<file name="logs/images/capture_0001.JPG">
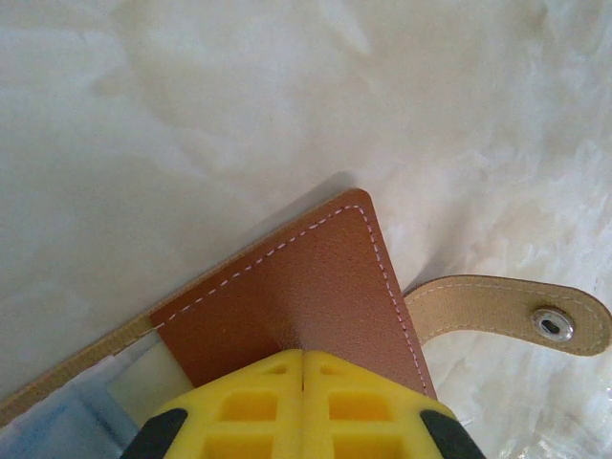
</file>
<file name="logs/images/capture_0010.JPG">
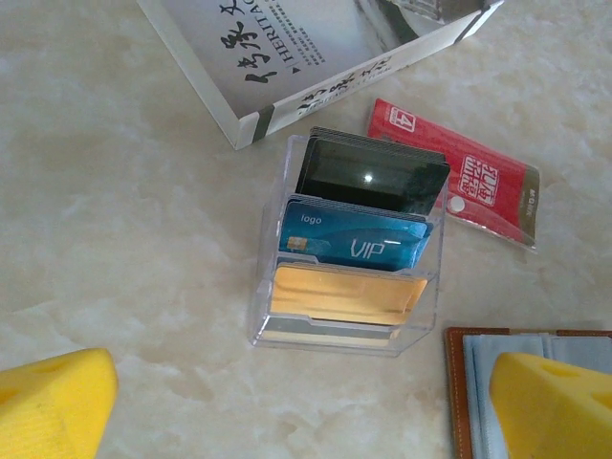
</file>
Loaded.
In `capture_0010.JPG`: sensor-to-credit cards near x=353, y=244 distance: 8.9 inches.
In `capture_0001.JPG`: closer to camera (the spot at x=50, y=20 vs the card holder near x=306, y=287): The spot at x=50, y=20.
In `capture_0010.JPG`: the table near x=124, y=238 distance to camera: 9.3 inches.
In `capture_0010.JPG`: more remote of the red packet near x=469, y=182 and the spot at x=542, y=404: The red packet near x=469, y=182.
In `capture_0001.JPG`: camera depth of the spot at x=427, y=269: 4.8 inches.
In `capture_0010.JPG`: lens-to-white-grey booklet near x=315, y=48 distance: 10.3 inches.
